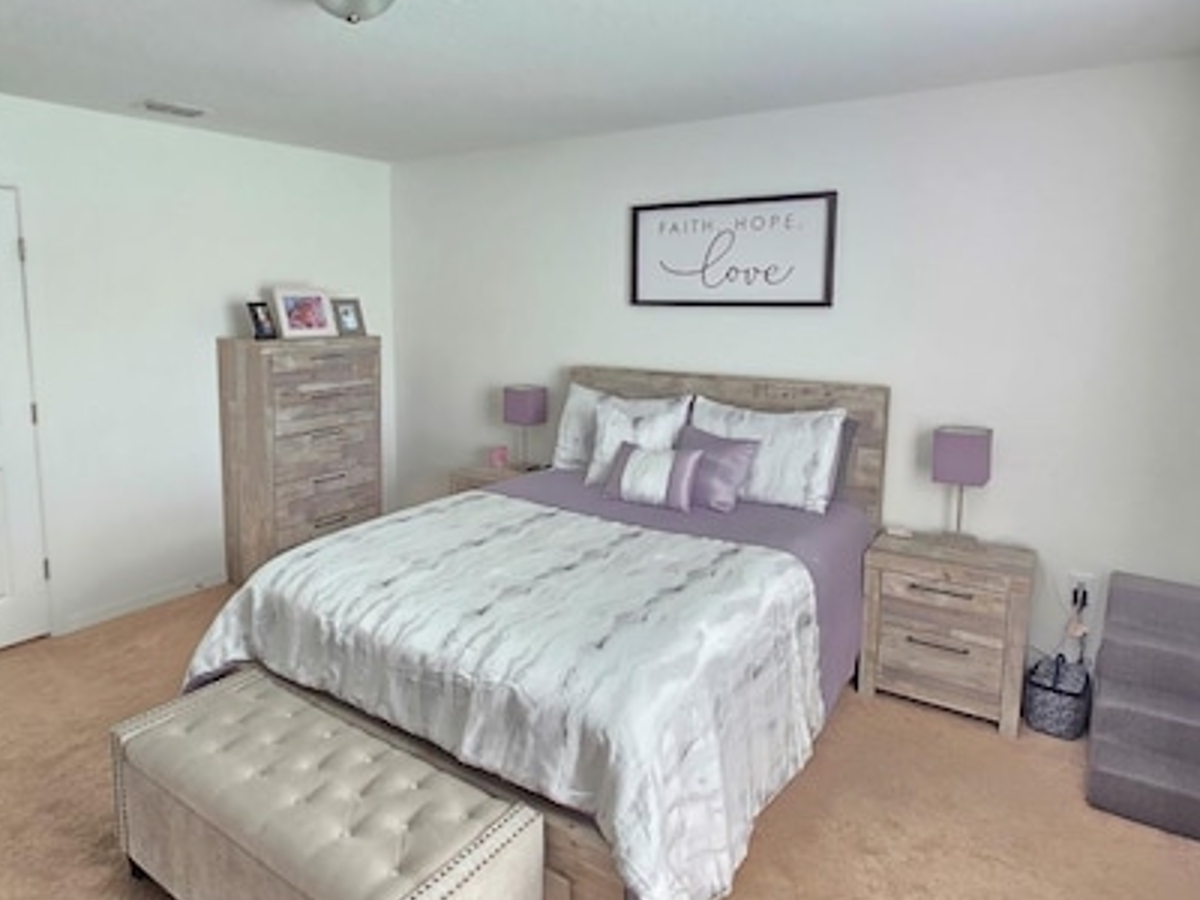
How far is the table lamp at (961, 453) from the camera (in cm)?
282.8
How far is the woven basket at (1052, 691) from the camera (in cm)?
266.8
